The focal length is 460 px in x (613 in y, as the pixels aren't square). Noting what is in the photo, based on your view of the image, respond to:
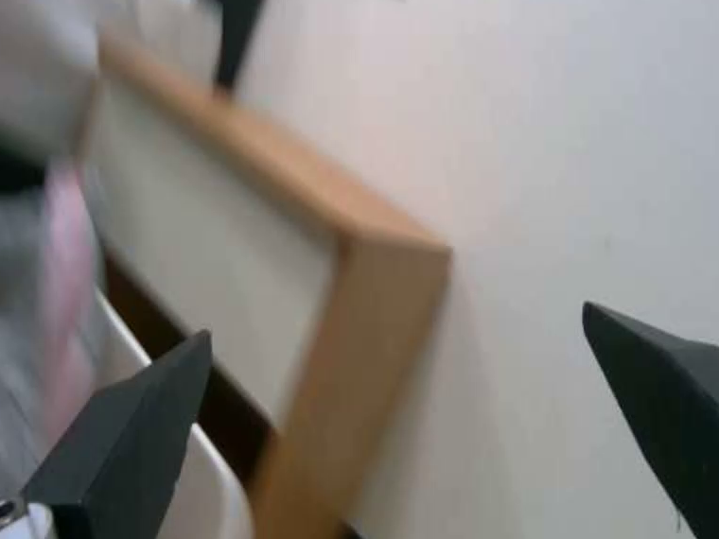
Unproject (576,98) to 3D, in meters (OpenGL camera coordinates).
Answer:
(0.295, 0.174, -0.628)

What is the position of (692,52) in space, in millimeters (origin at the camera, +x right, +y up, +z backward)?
(412, 201, -568)

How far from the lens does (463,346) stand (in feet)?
2.277

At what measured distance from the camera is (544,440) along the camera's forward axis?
641 mm

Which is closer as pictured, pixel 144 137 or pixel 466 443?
pixel 144 137

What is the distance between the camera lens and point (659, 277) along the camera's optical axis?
0.580m

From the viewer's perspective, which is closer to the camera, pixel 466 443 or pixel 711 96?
pixel 711 96

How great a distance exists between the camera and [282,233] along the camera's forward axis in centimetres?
43.5

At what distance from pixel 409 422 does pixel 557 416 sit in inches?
8.74

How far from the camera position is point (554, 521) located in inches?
25.00

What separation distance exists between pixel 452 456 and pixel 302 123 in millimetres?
490

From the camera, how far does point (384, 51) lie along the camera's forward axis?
755 mm

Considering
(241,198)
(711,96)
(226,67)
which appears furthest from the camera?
(226,67)

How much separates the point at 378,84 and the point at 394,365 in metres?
0.345

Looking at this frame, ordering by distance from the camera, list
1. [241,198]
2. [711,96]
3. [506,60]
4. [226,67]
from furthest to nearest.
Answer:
1. [226,67]
2. [506,60]
3. [711,96]
4. [241,198]

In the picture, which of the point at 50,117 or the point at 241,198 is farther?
the point at 50,117

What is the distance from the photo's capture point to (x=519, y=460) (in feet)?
2.152

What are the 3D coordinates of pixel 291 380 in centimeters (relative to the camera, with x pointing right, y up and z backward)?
(-6.4, -7.9, -43.4)

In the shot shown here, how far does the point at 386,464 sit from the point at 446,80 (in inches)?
18.37

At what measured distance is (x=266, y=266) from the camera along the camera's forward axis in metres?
0.445

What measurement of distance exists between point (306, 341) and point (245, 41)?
23.12 inches

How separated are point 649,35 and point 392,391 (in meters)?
0.497

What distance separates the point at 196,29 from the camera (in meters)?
0.756
